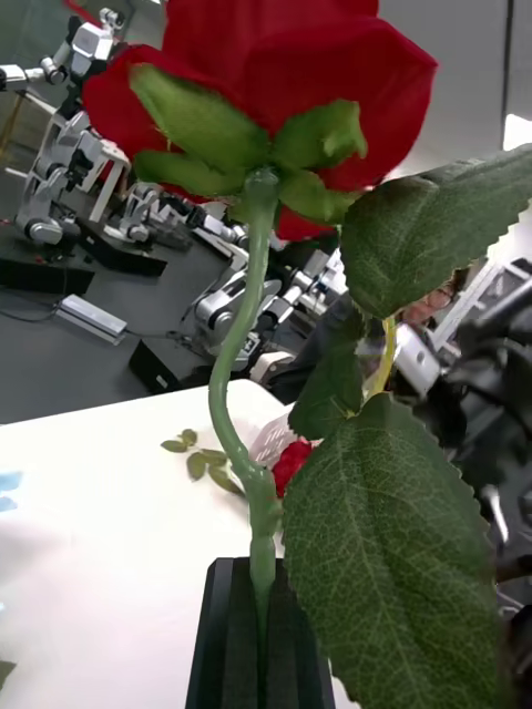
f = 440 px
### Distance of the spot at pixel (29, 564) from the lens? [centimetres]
approx. 42.2 centimetres

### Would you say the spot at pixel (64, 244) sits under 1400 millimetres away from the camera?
no

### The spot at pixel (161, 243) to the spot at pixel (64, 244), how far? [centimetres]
approx. 227.0 centimetres

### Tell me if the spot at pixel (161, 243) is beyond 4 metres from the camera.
yes

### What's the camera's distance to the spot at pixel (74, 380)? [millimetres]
approx. 2050 millimetres

